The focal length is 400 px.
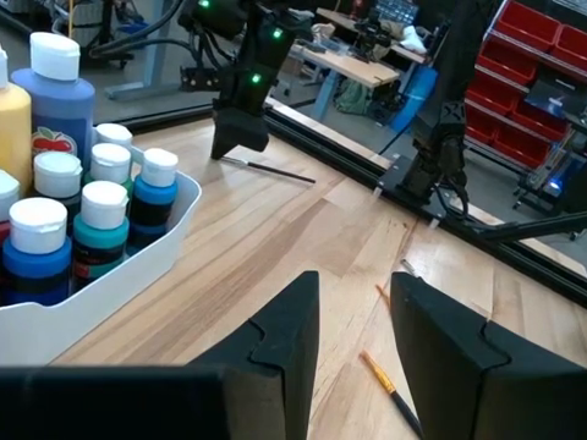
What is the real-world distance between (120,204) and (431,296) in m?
0.234

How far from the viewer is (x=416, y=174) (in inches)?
25.33

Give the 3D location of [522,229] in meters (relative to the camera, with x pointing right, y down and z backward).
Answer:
(0.363, 0.014, -0.601)

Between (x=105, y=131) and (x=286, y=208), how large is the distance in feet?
0.832

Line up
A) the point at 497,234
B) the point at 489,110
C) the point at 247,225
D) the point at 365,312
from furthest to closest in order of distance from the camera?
the point at 489,110 > the point at 497,234 > the point at 247,225 > the point at 365,312

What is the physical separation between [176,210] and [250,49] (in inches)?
9.37

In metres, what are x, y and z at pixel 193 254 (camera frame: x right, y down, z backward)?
(-0.098, 0.034, -0.399)

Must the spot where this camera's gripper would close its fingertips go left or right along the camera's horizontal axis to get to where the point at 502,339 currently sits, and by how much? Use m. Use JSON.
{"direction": "right", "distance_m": 0.018}

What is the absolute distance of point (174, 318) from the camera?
0.330 meters

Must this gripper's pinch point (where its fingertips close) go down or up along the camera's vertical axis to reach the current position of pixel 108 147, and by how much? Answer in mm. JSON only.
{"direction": "up", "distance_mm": 75}

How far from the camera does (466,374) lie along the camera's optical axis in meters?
0.061

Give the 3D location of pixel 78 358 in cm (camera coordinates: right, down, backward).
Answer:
(-14.5, 9.4, -27.7)

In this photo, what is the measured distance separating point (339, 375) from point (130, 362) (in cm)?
16.5

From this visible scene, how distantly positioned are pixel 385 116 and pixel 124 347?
156.07 inches

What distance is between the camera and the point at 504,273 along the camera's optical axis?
1.937 feet

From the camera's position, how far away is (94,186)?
268 millimetres

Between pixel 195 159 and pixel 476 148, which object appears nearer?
pixel 195 159

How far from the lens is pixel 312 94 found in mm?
3971

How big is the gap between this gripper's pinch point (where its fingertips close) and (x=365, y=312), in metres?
0.318

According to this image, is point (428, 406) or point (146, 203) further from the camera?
point (146, 203)

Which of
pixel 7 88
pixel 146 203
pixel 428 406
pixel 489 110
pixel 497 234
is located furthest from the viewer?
pixel 489 110

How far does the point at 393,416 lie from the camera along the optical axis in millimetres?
317

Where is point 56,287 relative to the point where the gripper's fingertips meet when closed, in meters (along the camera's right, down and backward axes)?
(-0.164, 0.022, -0.145)

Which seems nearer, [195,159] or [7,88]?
[7,88]

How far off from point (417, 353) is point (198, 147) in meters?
0.547

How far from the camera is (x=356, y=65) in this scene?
2076 mm

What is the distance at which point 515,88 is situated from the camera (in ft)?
12.755
